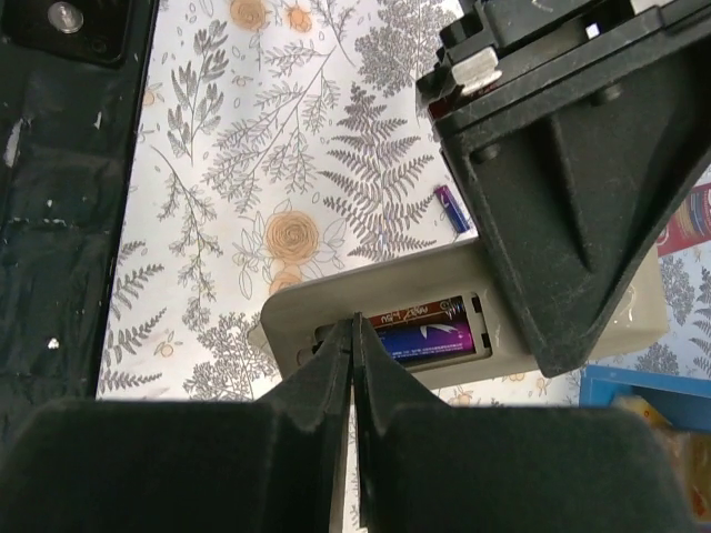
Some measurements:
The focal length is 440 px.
1. Based on this photo, what's the distance between the flowered table cover located at x=222, y=167 and the remote located at x=377, y=290? No need to be exact.
~8 inches
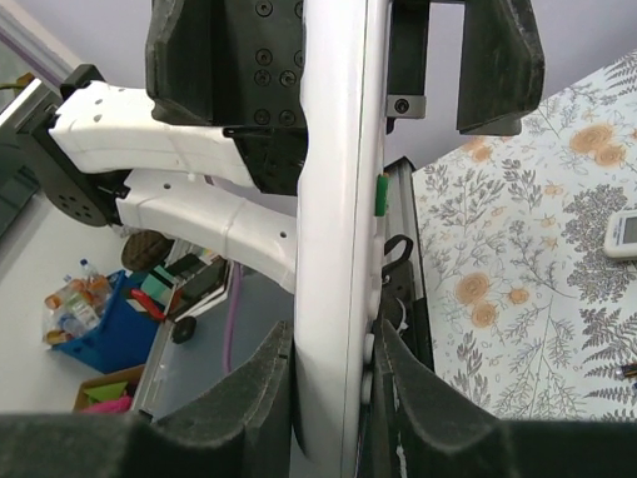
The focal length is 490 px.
2. Based on this photo, what's the distance between the remote located at x=339, y=210 and pixel x=21, y=364? No need to be exact.
~99 inches
